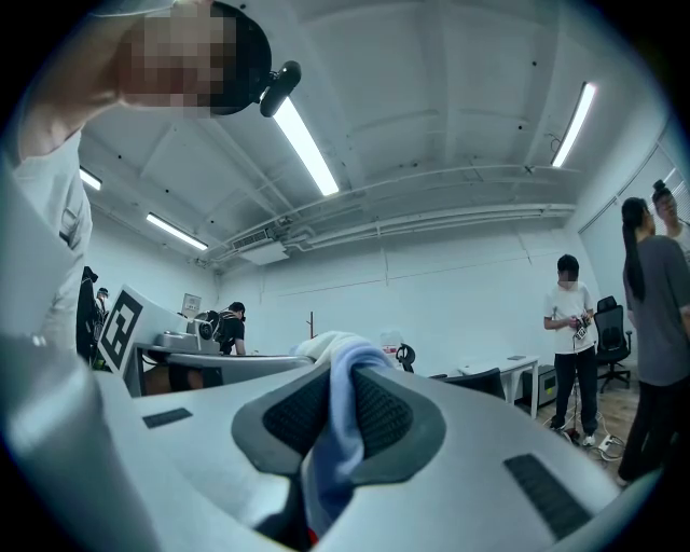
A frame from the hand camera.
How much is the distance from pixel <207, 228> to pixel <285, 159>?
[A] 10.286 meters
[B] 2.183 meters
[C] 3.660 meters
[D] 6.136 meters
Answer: [B]
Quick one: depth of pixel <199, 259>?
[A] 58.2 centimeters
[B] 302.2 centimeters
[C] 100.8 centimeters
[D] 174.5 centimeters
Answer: [B]
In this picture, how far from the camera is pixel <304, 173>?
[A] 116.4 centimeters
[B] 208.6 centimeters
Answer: [B]
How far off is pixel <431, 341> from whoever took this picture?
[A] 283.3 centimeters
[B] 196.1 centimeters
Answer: [B]
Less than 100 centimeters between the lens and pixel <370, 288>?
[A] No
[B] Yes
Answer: [A]
